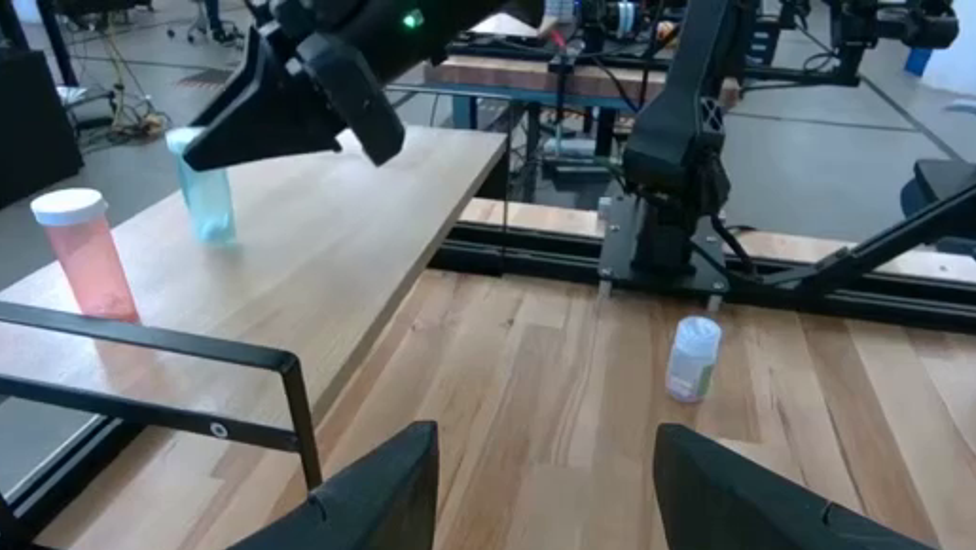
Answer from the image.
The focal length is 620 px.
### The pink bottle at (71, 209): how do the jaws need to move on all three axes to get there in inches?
left by 7.6; up by 0.9; forward by 6.4

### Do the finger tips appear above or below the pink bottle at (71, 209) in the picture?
below

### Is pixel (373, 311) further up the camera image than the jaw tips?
yes

